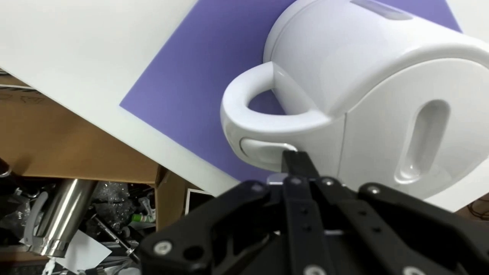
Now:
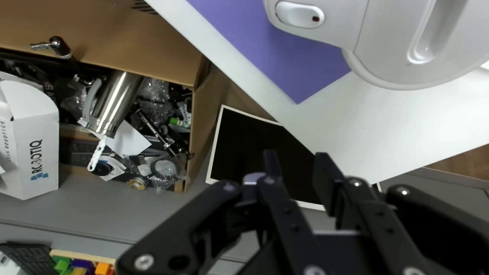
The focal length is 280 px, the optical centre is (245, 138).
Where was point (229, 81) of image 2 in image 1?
hidden
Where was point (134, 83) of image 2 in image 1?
[87, 189]
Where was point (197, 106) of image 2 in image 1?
[161, 201]
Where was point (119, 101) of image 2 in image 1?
[70, 212]
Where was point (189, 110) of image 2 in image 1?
[153, 206]
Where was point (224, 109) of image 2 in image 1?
[191, 192]
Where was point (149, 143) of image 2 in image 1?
[109, 251]
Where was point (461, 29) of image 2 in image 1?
[445, 147]
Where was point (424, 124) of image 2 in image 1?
hidden
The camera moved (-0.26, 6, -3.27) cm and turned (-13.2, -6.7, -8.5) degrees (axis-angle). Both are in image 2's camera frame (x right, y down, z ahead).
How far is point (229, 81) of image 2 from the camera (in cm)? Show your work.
Same point in image 1: hidden, so can't triangulate
Depth by eye ~ 129.9 cm
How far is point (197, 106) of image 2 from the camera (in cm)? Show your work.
Same point in image 1: (161, 201)
Lens distortion: small
With the camera's turn undone = (161, 201) rotated by (13.2, 6.7, 8.5) degrees = (194, 125)
Parallax in y = 125 - 106 = 19 px
Pixels from centre = 125 - 138 = -13 px
Depth = (focal length * move down - pixels from centre * move ahead) / parallax = (280 * 6 - (-13) * (-3.27)) / 19 = (1680 - 42.51) / 19 = 1637.49 / 19 = 86.2 cm
